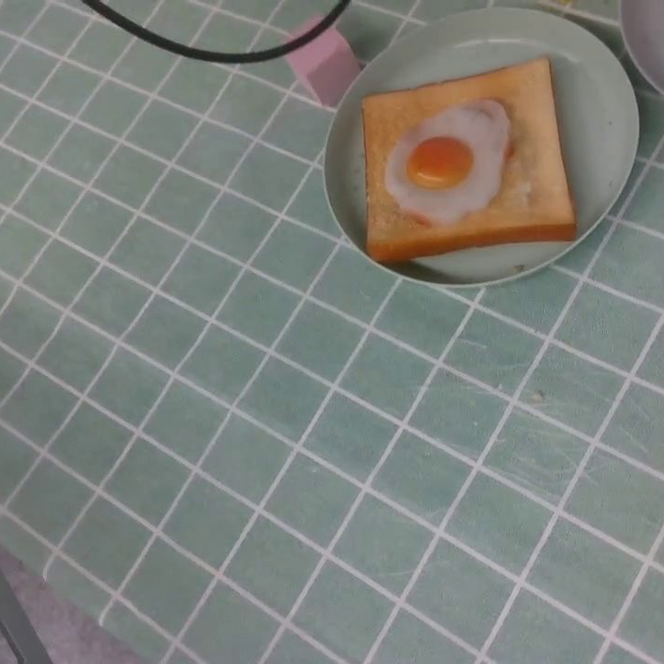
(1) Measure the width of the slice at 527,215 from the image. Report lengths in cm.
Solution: ~11.4 centimeters.
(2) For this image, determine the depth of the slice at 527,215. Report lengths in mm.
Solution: ~461 millimeters.
